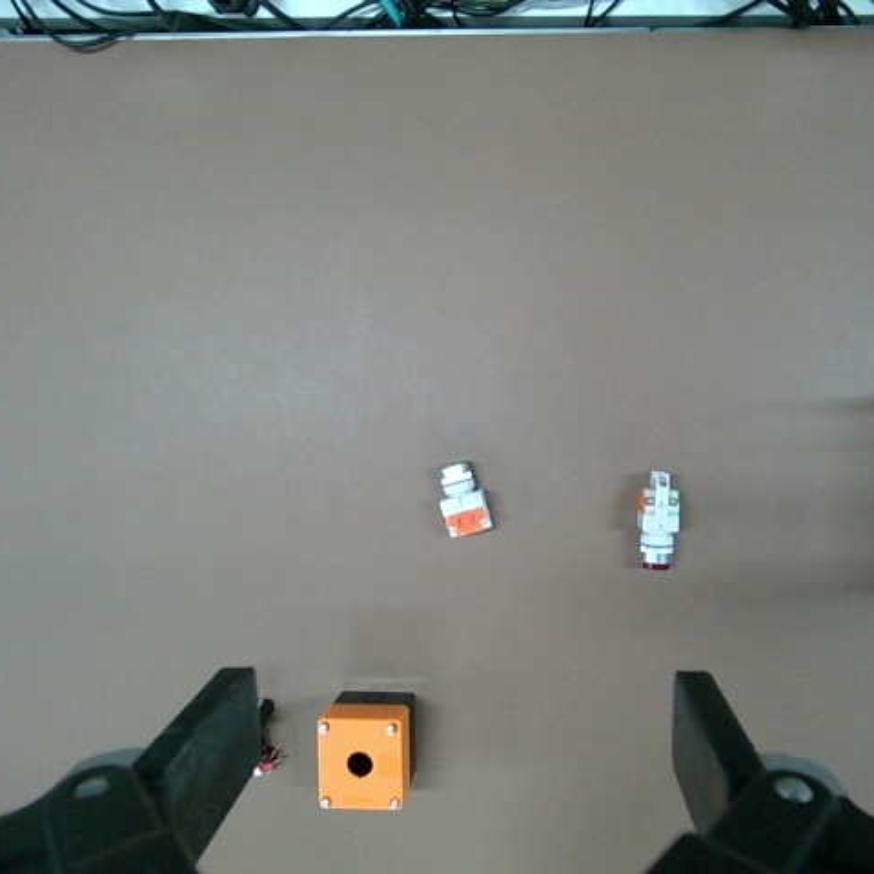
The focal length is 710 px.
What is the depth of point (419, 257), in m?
0.633
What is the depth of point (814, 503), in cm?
62.2
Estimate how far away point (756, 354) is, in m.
0.621
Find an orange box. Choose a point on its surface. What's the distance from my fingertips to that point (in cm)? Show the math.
Where the fingertips would meet: pixel (465, 711), depth ≈ 16.4 cm
Orange box: pixel (368, 727), depth ≈ 58.7 cm
Forward = object depth − fingertip depth = 58.7 − 16.4 = 42.3 cm
Right of the fingertips ≈ -10.8 cm
Down from the fingertips ≈ 17.4 cm
Total distance = √(forward² + right² + down²) = √(42.3² + (-10.8)² + 17.4²) = 47.0 cm
